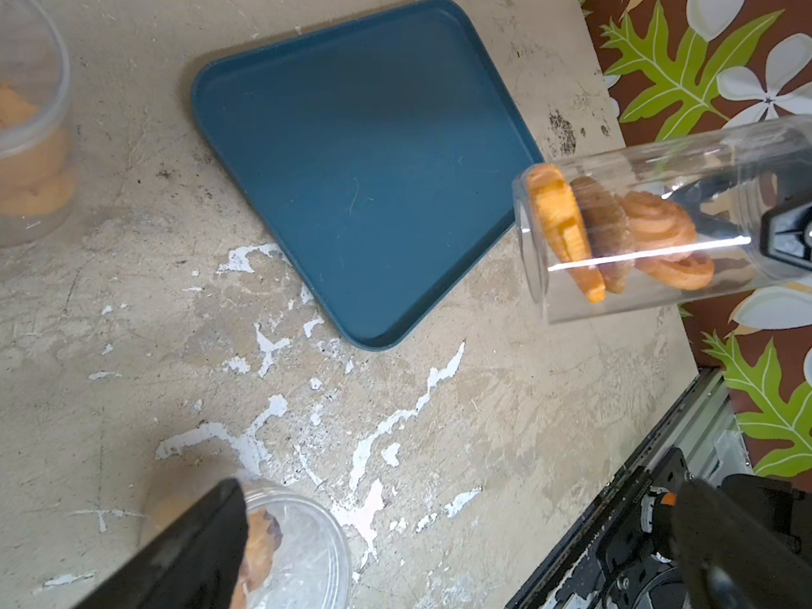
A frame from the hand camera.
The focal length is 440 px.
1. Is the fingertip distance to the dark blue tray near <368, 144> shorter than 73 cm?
Yes.
